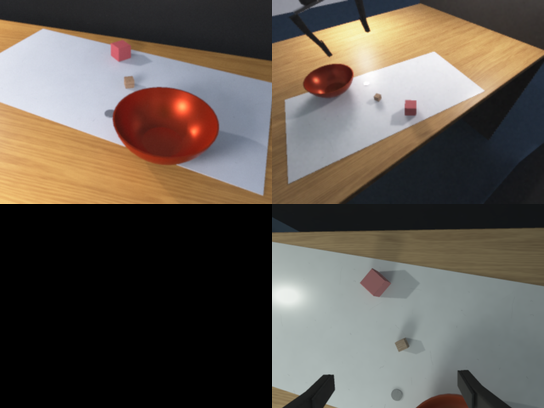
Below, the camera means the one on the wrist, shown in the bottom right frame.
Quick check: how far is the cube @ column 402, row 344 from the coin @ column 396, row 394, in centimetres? About 10.8 centimetres, straight-line.
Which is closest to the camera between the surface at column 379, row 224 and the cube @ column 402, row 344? the cube @ column 402, row 344
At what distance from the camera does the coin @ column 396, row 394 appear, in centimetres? 40.8 centimetres, roughly.
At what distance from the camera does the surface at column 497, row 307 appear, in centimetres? 37.7 centimetres, roughly.
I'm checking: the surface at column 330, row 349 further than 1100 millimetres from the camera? No
